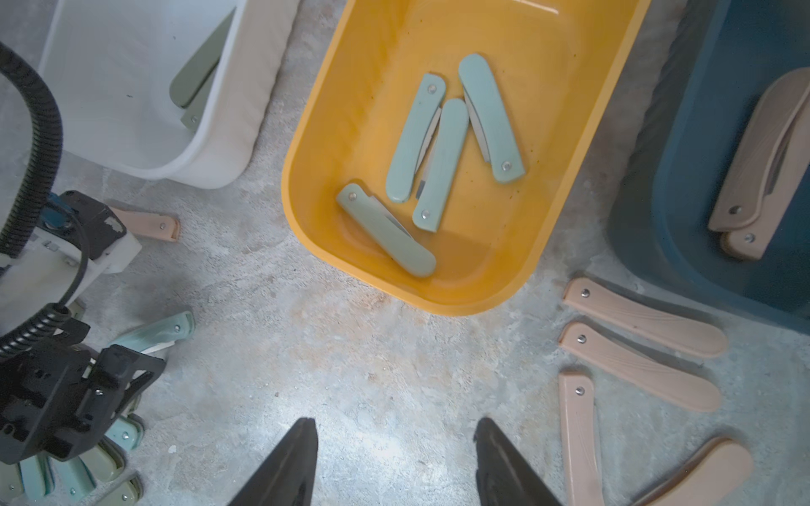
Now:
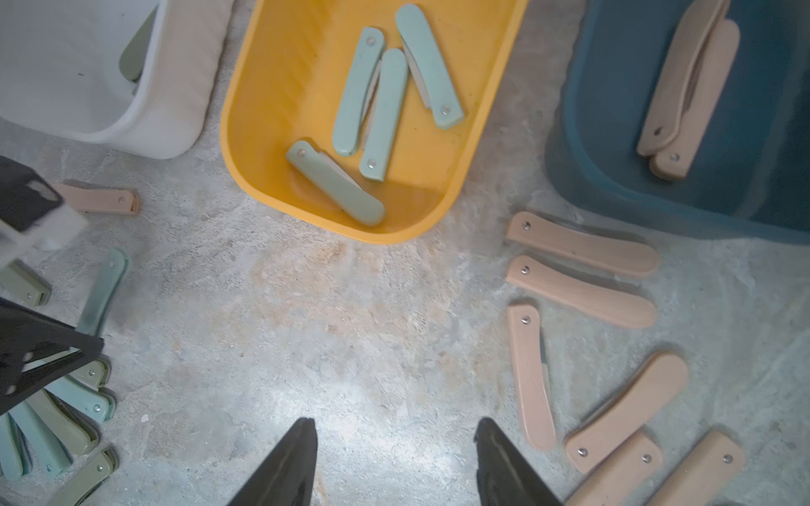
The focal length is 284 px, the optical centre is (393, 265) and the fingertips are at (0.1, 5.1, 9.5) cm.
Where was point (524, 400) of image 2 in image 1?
[573, 474]
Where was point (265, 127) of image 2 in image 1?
[318, 166]
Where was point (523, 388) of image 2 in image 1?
[573, 461]
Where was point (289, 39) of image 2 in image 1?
[350, 83]
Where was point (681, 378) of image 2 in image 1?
[745, 469]
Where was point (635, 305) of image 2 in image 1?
[697, 388]
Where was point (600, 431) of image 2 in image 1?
out of view
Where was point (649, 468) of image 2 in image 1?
out of view
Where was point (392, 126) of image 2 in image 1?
[450, 177]
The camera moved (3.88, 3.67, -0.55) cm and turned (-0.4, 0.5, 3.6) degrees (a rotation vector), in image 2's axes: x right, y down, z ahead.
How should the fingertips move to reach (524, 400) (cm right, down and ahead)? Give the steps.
In image 1: (573, 474)
Lens distortion: small
With the camera's turn undone = (573, 474) rotated by (0.4, -0.5, -3.6) degrees = (581, 458)
Disparity in y = 458 - 400 = 58 px
Pixels from centre = 458 - 265 = 193 px
Depth = (focal length * move down - pixels from centre * move ahead) / disparity = (284 * 3.67 - 193 * (-0.55)) / 58 = (1042.28 - (-106.15)) / 58 = 1148.43 / 58 = 19.8 cm
Right of the camera ~ 9.2 cm
Down from the camera ~ 8.8 cm
Offset = (right, down, depth) - fingertips = (9.2, 8.8, 19.8) - (0.1, 5.1, 9.5) = (9.1, 3.7, 10.3) cm
Between the fingers? no
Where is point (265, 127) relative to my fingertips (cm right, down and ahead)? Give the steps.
In image 1: (318, 166)
Lens distortion: small
With the camera's turn undone = (318, 166) rotated by (0.4, -0.5, -3.6) degrees = (309, 169)
Disparity in x = 309 - 265 = 44 px
Pixels from centre = 309 - 393 = -84 px
Depth = (focal length * move right - pixels from centre * move ahead) / disparity = (284 * 3.88 - (-84) * (-0.55)) / 44 = (1101.92 - 46.2) / 44 = 1055.72 / 44 = 24.0 cm
Right of the camera ~ -10.8 cm
Down from the camera ~ -10.9 cm
Offset = (right, down, depth) - fingertips = (-10.8, -10.9, 24.0) - (0.1, 5.1, 9.5) = (-10.9, -16.0, 14.5) cm
Between the fingers? no
